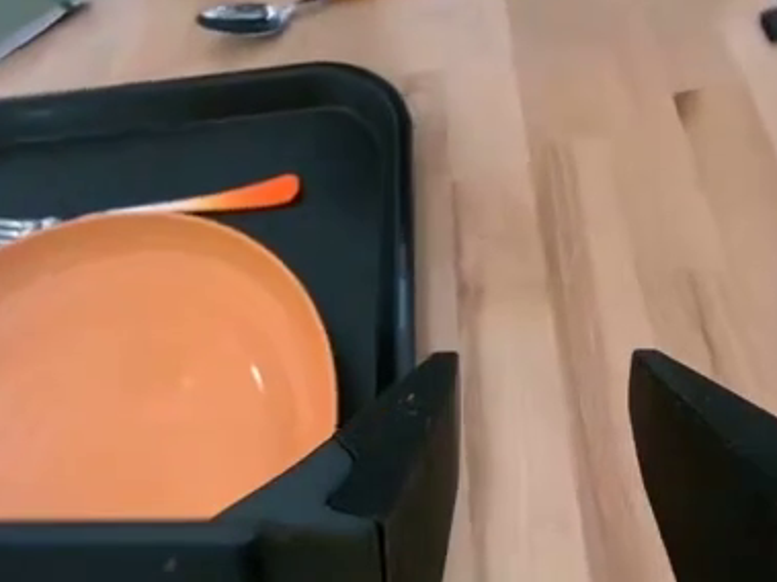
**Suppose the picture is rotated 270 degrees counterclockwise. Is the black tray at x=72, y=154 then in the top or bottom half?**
Top.

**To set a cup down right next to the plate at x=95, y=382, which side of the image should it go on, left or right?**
Left.

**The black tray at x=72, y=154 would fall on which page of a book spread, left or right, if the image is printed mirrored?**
Right.

